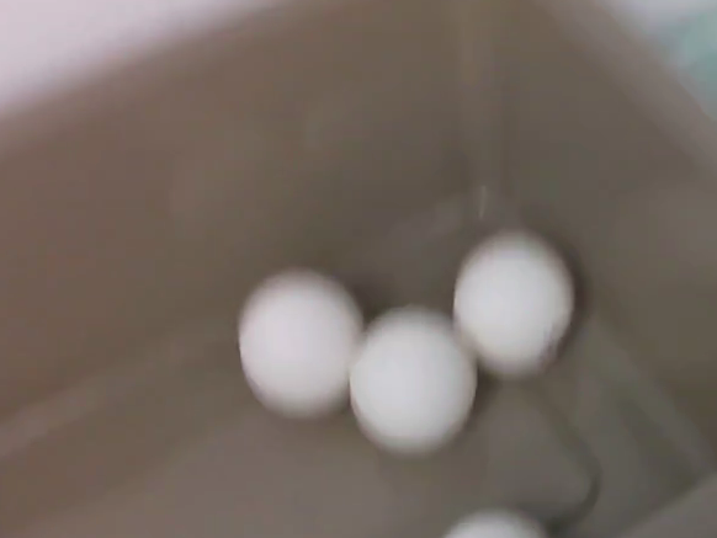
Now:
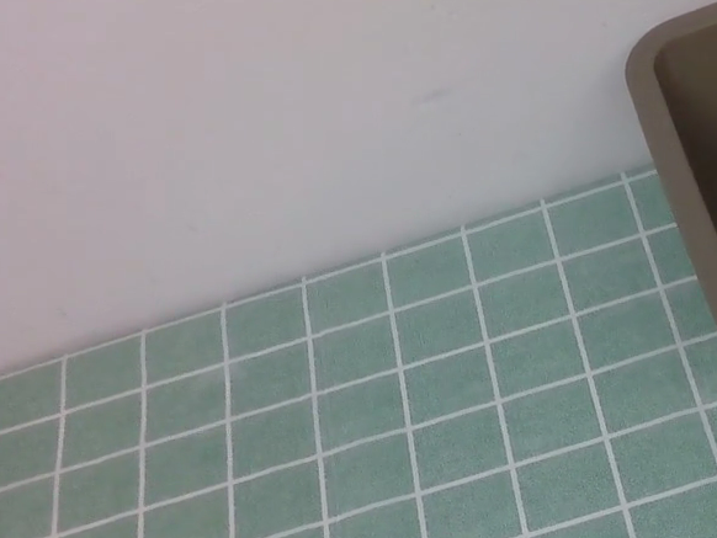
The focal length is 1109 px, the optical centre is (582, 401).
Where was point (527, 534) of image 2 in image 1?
out of view
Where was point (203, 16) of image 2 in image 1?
out of view
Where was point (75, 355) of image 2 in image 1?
out of view
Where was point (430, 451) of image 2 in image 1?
out of view
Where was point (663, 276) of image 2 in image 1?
out of view
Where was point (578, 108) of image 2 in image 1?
out of view
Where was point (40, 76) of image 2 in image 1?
out of view
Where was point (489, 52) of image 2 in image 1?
out of view
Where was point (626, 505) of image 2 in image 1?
out of view
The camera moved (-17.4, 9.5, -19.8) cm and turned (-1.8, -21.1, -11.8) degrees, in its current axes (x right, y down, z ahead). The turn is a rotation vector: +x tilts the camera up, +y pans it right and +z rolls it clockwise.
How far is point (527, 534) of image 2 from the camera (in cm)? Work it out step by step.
Match in image 1: out of view, so can't triangulate
Estimated depth ≈ 52.4 cm
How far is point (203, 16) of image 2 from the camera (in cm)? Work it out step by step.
Match in image 1: out of view, so can't triangulate
Estimated depth ≈ 49.8 cm
